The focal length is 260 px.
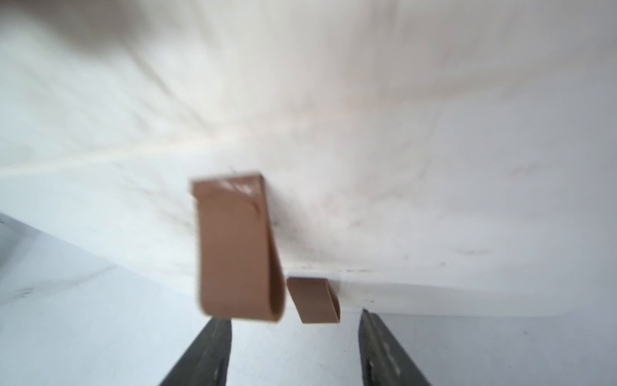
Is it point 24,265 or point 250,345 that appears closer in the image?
point 250,345

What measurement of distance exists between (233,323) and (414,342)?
11.8cm

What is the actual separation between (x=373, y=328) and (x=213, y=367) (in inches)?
1.99

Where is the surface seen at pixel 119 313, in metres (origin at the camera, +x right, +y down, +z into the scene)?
(-0.163, 0.096, 0.215)

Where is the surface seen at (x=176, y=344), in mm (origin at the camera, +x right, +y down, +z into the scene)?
(-98, 103, 188)

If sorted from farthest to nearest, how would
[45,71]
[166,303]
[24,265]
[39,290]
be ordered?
[24,265], [39,290], [166,303], [45,71]

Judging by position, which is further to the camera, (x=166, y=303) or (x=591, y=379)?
(x=166, y=303)

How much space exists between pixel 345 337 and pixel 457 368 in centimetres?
5.9

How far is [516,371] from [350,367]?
0.082 m

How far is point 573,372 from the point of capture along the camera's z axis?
0.132 metres

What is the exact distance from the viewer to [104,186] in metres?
0.059

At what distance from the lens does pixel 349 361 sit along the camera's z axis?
0.156 meters

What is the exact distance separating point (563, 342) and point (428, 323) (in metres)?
0.060

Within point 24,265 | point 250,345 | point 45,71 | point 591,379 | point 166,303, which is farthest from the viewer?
point 24,265

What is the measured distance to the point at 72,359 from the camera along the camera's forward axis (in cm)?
20.4

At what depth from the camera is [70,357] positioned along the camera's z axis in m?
0.205

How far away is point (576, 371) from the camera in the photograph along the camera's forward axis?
0.132 metres

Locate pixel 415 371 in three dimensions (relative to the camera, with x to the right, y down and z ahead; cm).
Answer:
(2.7, 4.3, 7.0)

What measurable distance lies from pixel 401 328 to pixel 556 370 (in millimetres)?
69

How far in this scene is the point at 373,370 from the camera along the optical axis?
8.5 centimetres

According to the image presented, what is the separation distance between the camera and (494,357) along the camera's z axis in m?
0.141

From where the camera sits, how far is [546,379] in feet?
0.435

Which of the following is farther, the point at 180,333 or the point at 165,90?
the point at 180,333
